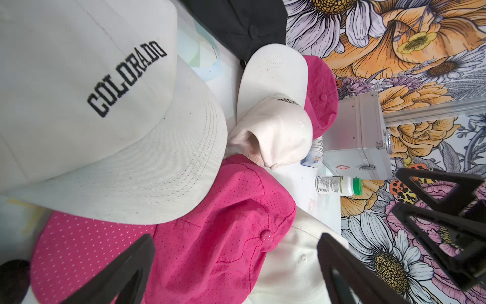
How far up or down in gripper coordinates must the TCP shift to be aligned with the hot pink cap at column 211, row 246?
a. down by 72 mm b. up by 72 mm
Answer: a
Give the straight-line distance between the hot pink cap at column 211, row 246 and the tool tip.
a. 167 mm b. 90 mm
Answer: b
